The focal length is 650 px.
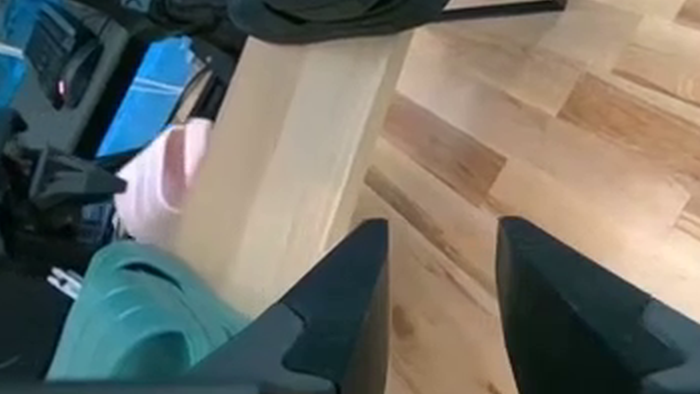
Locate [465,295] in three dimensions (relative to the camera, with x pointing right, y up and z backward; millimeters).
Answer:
(85, -70, -477)

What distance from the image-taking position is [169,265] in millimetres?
453

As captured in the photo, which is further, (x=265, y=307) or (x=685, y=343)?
(x=265, y=307)

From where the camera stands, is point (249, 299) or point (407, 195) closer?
point (249, 299)

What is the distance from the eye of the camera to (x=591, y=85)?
1.454ft

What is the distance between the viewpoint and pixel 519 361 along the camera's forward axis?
95 mm

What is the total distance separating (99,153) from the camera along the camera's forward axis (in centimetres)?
116.9

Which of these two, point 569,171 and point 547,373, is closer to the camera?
point 547,373

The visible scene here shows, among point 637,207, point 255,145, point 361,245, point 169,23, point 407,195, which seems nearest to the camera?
point 361,245

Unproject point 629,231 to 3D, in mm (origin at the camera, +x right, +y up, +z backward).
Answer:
(172, -21, -393)

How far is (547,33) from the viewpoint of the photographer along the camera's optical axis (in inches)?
19.20

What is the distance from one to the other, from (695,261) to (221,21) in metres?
0.62

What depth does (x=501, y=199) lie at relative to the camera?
47.6 centimetres

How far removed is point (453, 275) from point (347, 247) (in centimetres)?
41.1

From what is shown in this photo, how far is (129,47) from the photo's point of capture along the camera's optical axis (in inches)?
44.80

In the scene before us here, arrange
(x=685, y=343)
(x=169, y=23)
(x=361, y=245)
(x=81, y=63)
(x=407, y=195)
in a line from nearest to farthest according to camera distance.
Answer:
(x=685, y=343) < (x=361, y=245) < (x=407, y=195) < (x=169, y=23) < (x=81, y=63)

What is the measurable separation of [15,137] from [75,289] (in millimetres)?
336

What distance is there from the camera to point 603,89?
435mm

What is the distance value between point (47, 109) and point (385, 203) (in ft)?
3.19

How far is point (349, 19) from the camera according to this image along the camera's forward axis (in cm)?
36.6

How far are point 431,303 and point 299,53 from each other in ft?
0.69

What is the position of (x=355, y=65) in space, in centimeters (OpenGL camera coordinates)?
(0.4, 8.3, -39.8)

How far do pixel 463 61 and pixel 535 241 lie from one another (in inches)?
18.89
